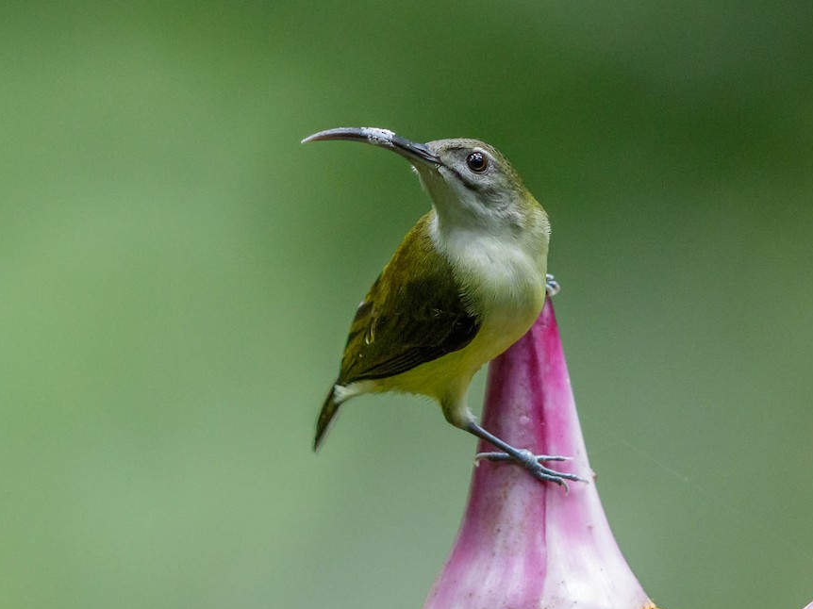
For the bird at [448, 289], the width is 0.050 m.
